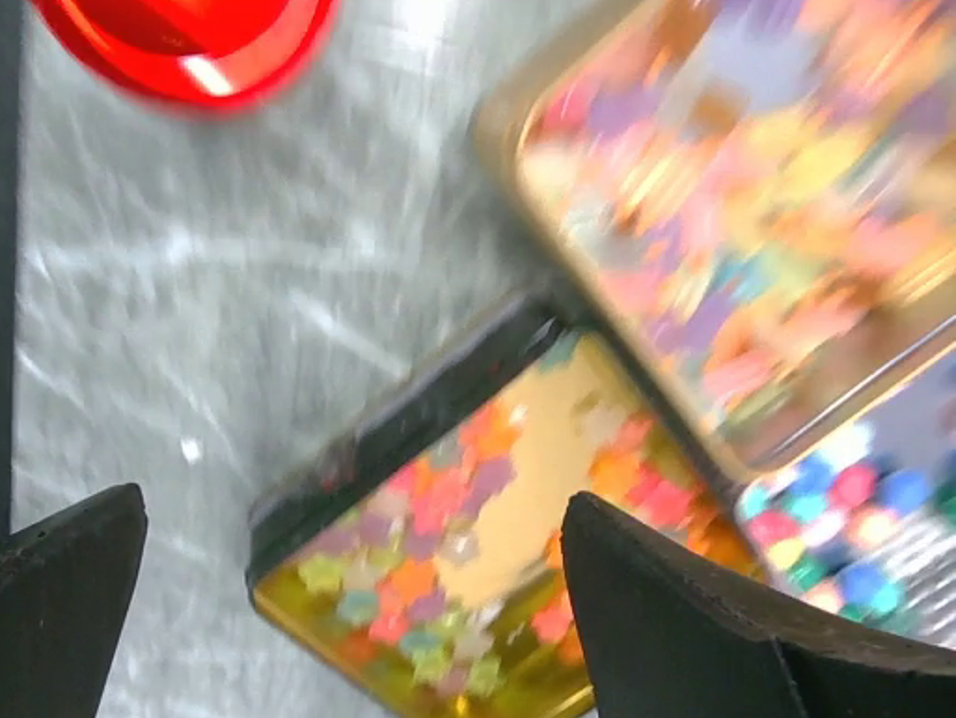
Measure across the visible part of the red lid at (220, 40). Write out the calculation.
Physical span ≈ 5.0 cm
Opposite edges: (60, 40), (319, 40)
Span in pixels = 319 - 60 = 259 px
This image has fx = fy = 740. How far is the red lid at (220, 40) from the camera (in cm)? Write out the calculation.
Depth = focal length · physical span / span in pixels = 740 · 5.0 / 259 = 14.3 cm
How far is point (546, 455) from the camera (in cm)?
33.5
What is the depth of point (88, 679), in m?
0.126
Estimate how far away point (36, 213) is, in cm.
26.9
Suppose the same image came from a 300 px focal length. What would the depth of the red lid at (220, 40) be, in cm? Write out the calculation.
Depth = focal length · physical span / span in pixels = 300 · 5.0 / 259 = 5.8 cm
